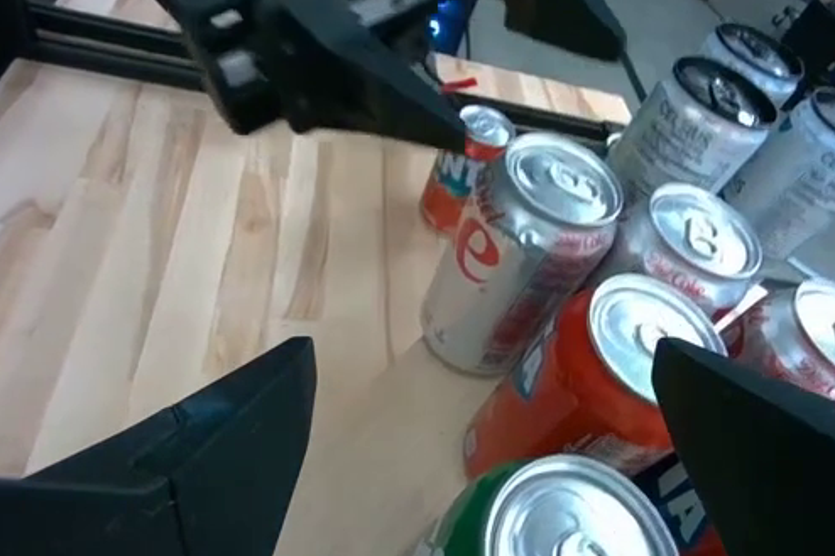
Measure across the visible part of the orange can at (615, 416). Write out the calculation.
Real size ≈ 5.7 cm
Edges: (531, 348), (662, 455)
Size in pixels = √((662 - 531)² + (455 - 348)²) = 169 px
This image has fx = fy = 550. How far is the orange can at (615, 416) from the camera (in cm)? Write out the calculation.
Depth = focal length · real size / size in pixels = 550 · 5.7 / 169 = 18.6 cm
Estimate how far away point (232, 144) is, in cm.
55.6
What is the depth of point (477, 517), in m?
0.138
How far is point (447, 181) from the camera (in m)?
0.514
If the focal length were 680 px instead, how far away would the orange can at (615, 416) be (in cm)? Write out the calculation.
Depth = focal length · real size / size in pixels = 680 · 5.7 / 169 = 22.9 cm
